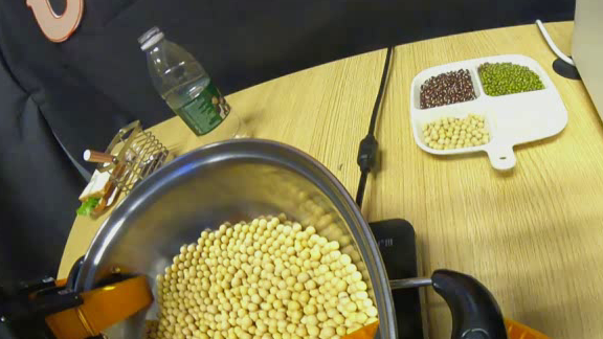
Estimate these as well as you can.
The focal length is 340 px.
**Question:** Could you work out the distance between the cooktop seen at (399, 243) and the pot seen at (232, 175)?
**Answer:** 12.4 cm

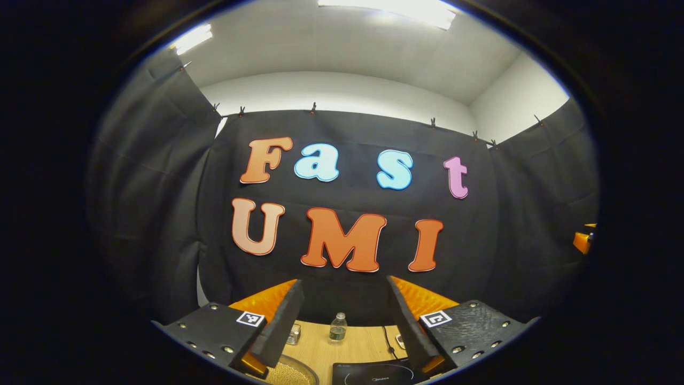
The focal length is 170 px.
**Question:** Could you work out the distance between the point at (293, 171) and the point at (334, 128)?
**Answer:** 36.3 cm

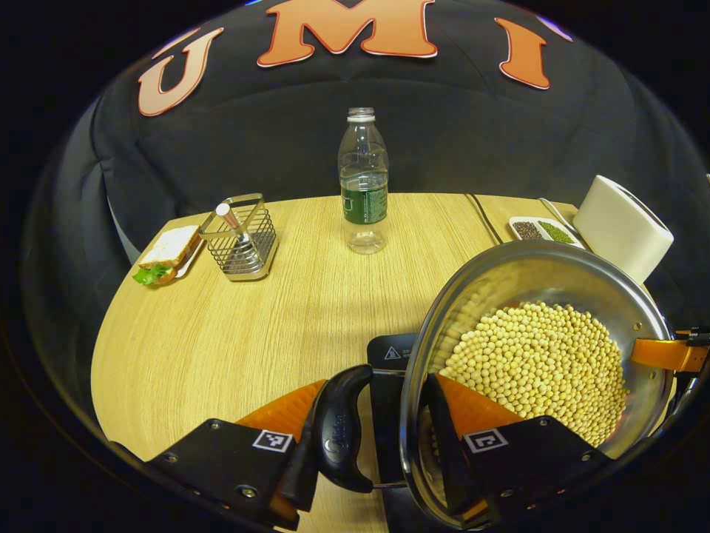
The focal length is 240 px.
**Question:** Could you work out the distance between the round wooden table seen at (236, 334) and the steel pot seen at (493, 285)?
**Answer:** 31.1 cm

